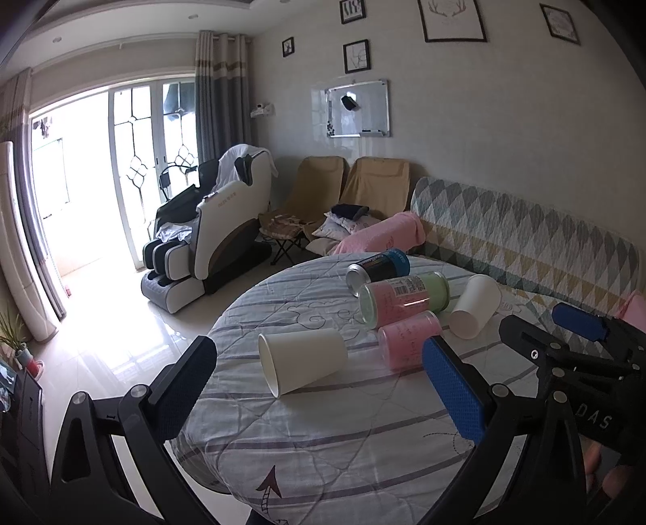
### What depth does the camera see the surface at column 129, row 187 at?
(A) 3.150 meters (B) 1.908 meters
B

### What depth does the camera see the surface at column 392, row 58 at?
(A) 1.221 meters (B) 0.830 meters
A

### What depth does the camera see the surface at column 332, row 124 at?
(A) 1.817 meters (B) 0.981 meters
A

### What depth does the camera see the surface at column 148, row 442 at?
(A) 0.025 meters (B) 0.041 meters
B

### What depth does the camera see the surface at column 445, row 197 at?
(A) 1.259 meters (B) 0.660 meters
A

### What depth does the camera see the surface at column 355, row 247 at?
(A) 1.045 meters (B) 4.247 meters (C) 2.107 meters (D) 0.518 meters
A

